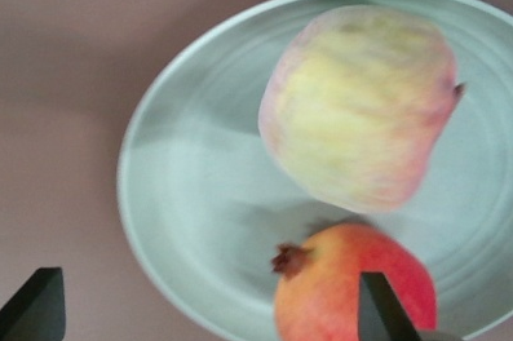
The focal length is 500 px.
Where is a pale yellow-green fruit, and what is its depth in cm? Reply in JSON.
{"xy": [359, 109], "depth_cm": 17.2}
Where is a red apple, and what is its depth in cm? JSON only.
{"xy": [348, 310], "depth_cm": 22.5}
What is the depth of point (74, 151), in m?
0.263
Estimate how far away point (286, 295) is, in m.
0.240
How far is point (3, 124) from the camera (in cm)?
25.7
